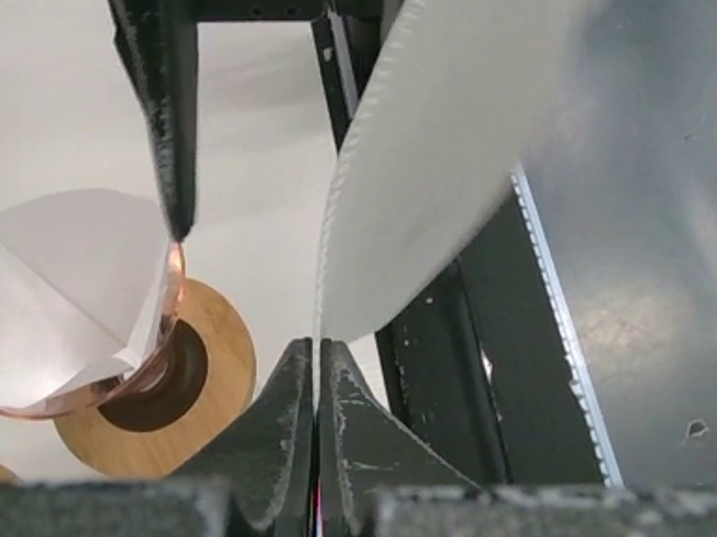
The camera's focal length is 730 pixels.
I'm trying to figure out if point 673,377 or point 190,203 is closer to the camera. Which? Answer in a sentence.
Point 190,203 is nearer the lens.
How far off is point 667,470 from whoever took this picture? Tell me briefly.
487 mm, roughly.
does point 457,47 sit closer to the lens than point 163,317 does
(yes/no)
yes
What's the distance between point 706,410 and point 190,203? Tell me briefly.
roughly 443 mm
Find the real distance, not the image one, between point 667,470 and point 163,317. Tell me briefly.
Somewhere around 353 mm.
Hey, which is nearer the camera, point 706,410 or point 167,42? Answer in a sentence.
Point 167,42 is closest.
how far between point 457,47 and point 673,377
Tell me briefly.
roughly 435 mm
